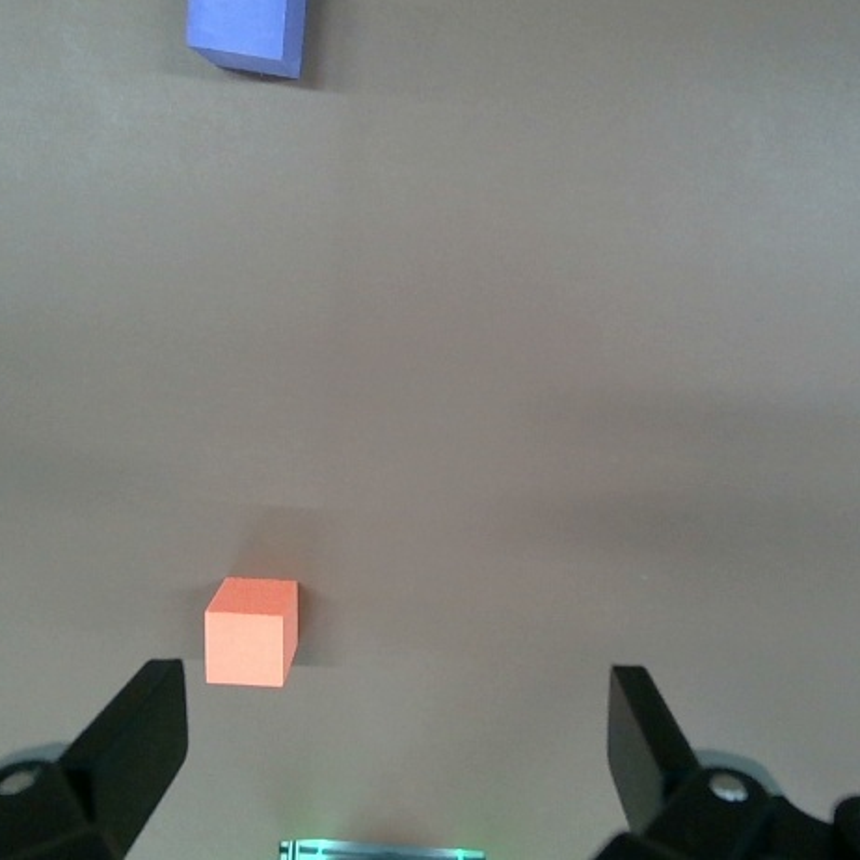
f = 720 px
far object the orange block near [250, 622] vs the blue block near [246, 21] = orange block
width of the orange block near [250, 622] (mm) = 70
